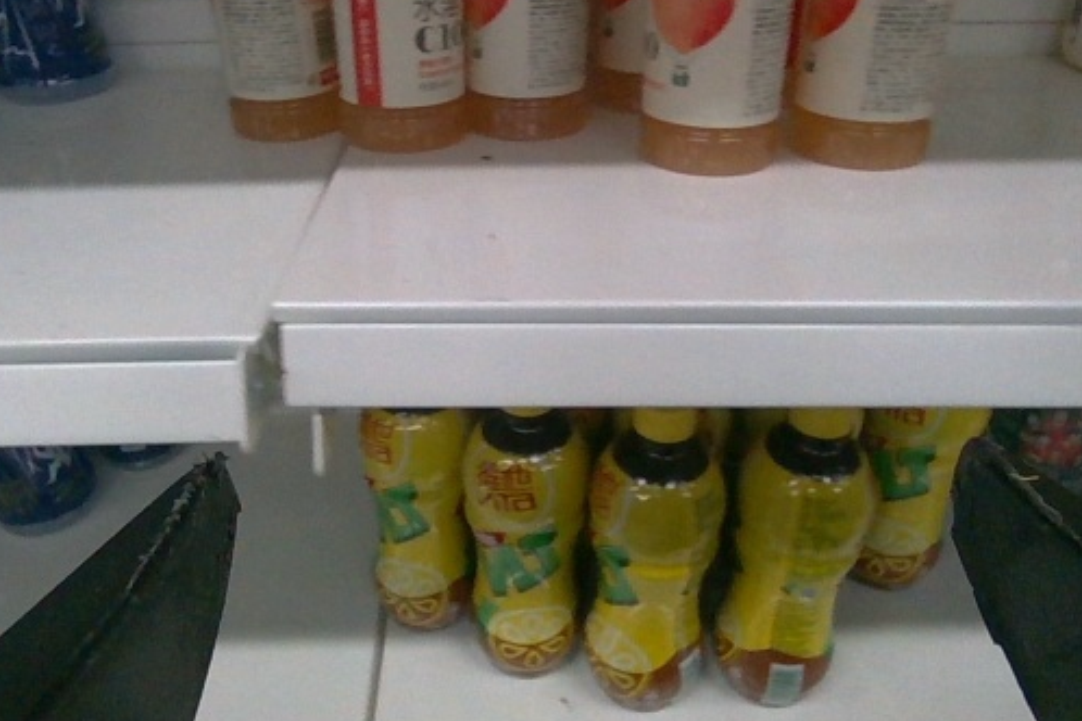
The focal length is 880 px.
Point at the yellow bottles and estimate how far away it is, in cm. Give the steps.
Location: (644, 541)
Endpoints: (594, 556), (711, 560)
Size in the image = sqrt((711 - 594)^2 + (560 - 556)^2) = 117 px
Actual size ≈ 5.8 cm
Depth = focal length * actual size / size in the image = 880 * 5.8 / 117 = 43.6 cm
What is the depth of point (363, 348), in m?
0.295
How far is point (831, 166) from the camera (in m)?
0.401
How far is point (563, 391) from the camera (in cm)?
30.3
